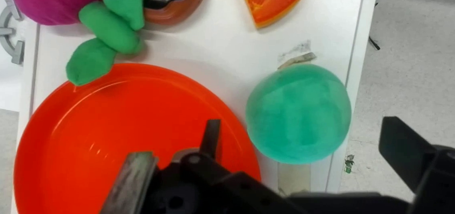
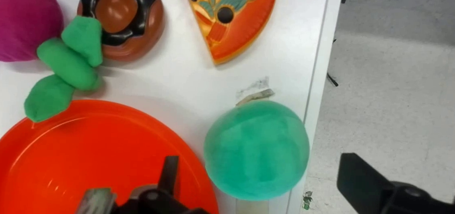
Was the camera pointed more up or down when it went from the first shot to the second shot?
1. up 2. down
1
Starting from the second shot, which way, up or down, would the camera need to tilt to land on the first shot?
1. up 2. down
2
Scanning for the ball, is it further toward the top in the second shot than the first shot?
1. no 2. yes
1
